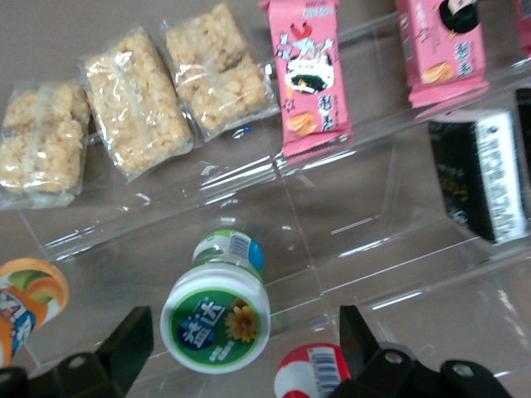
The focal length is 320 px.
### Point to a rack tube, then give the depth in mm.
This image doesn't seem to have a rack tube in it.

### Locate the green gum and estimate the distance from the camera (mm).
x=217, y=315, 156 millimetres

